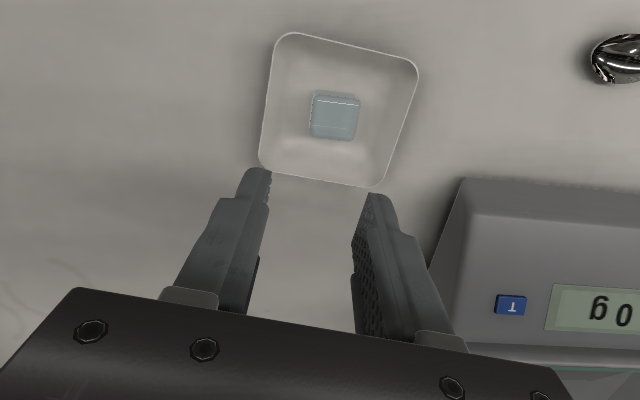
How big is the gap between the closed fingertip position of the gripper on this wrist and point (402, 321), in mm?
75

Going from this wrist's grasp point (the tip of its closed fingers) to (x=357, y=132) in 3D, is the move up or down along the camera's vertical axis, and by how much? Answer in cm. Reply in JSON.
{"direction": "up", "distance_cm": 5.0}

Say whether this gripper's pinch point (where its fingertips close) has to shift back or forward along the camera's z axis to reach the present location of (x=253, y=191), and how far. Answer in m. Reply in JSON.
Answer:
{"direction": "back", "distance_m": 0.028}

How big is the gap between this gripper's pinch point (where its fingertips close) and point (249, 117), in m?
0.107

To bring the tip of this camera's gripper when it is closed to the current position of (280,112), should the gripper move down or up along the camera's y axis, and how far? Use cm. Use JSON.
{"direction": "up", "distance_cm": 6.0}

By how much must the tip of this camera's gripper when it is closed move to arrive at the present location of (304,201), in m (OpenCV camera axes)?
(-0.009, -0.003, 0.113)

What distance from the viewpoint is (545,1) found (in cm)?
20.5

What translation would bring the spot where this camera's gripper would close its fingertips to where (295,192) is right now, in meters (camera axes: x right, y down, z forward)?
(-0.016, -0.009, 0.109)

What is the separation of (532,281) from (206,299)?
24.9 centimetres

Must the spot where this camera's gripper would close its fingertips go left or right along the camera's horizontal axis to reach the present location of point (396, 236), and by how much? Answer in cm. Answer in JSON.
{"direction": "right", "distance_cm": 2.9}

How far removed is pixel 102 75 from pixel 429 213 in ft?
0.804

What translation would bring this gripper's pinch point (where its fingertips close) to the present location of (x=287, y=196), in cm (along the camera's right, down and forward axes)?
(-2.2, -0.6, 11.0)

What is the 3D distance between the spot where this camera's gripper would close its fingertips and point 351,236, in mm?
138

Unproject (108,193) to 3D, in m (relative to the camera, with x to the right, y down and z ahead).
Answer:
(-0.154, -0.005, 0.254)

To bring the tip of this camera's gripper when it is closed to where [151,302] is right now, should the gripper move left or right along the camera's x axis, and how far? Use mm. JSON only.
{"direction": "left", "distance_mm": 27}

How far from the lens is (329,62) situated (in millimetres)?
213

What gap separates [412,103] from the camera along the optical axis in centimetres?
23.2

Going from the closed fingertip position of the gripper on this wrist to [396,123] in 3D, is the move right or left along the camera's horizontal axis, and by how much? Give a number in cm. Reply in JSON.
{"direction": "right", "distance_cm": 5.1}

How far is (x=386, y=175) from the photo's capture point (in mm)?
259

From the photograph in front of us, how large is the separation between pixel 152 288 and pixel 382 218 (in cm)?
25.2
